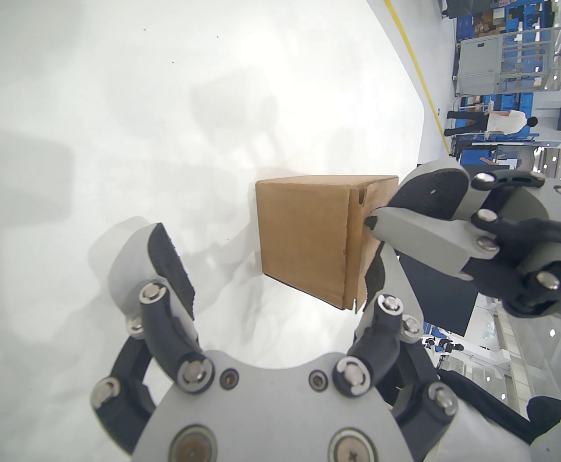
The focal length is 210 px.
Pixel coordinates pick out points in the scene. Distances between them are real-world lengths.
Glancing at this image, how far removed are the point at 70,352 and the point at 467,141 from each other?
25.875ft

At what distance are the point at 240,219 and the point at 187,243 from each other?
4.5 cm

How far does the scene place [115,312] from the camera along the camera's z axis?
0.115 meters

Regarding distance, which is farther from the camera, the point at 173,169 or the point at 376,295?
the point at 173,169

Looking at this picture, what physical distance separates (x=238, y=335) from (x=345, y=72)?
298mm

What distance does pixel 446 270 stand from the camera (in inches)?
3.80

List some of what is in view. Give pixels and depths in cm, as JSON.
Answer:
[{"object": "brown carton", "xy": [302, 236], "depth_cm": 14.8}]

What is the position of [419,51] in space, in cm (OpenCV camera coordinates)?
(177.9, -222.9, 234.5)

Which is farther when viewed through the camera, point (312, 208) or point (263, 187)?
point (263, 187)

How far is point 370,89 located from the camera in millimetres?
272

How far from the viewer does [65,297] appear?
3.85 inches

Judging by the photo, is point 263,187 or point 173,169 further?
point 263,187

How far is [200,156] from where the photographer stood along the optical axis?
0.135 meters

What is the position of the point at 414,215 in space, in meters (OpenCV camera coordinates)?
(0.071, -0.009, 0.104)

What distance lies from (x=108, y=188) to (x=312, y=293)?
0.467 ft

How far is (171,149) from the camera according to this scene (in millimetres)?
121

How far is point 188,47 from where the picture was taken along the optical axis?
11.6 cm

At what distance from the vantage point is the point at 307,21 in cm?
17.5
